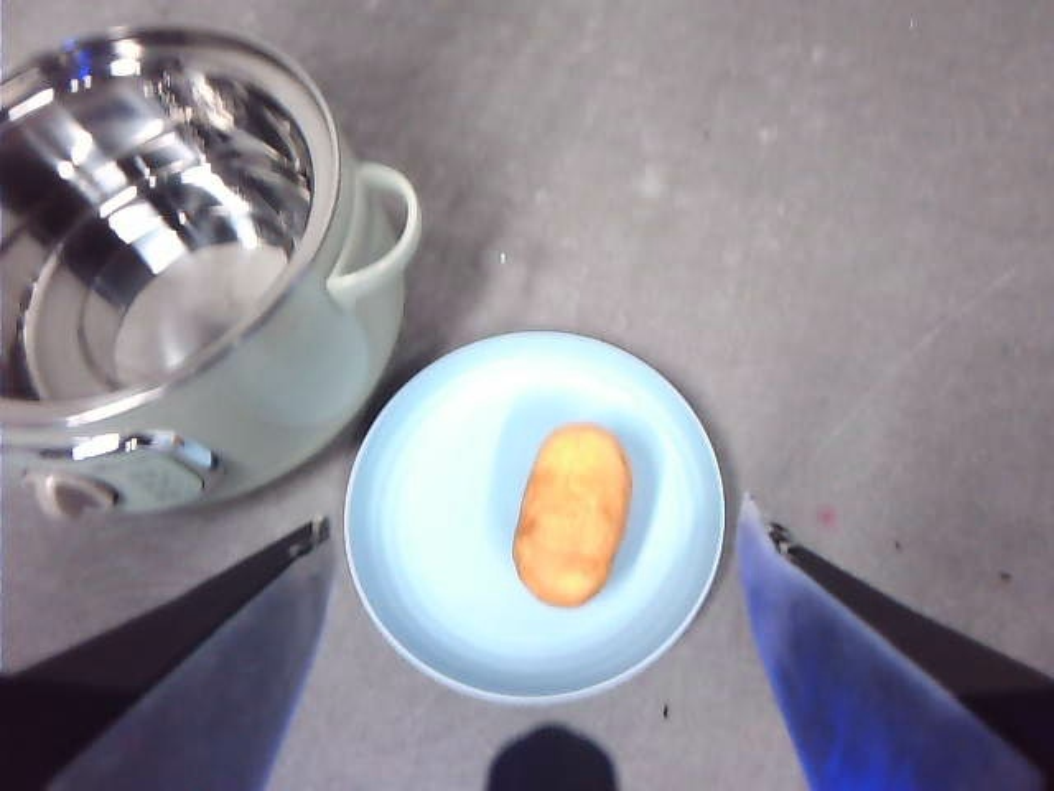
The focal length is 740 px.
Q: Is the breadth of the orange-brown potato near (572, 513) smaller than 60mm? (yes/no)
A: yes
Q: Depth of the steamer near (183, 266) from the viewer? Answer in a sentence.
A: The estimated depth of the steamer near (183, 266) from the camera is 470mm.
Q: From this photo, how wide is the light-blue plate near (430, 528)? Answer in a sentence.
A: To fit around the light-blue plate near (430, 528), the fingers should spread 199mm.
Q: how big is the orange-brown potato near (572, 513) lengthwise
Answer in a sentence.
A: Judging from the image, the orange-brown potato near (572, 513) is about 88mm long.
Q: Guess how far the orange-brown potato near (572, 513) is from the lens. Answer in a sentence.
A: Looking through the camera, the orange-brown potato near (572, 513) is about 350mm away.
